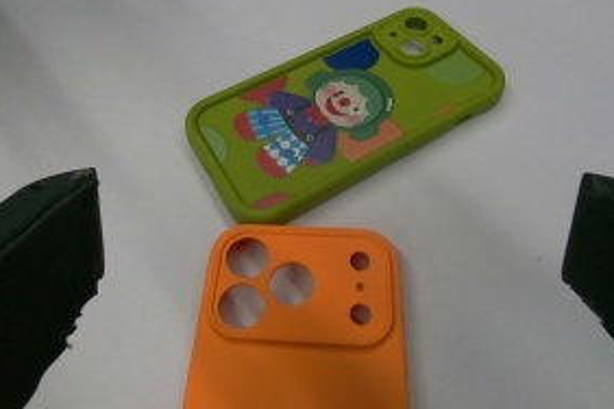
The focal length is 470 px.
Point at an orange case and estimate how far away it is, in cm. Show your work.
Position in the image: (318, 355)
Edge pixels: (199, 317), (401, 317)
Apparent size = 401 − 199 = 202 px
Real size ≈ 7.3 cm
Depth = focal length × real size ÷ apparent size = 470 × 7.3 ÷ 202 = 17.0 cm
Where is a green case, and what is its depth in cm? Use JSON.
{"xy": [292, 133], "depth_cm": 22.0}
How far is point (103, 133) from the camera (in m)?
0.242
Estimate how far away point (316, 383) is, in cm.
15.8
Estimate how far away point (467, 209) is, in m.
0.203
